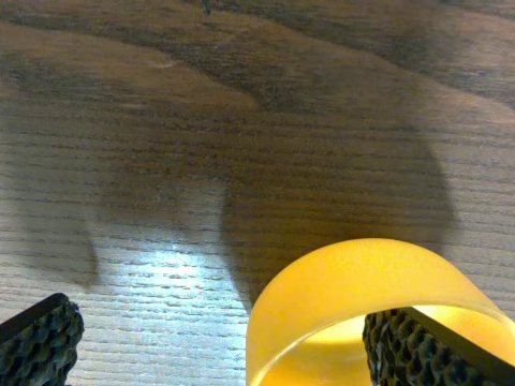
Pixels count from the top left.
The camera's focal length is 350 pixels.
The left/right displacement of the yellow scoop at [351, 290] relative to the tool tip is 2.8 centimetres to the right.
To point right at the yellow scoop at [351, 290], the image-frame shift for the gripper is up.
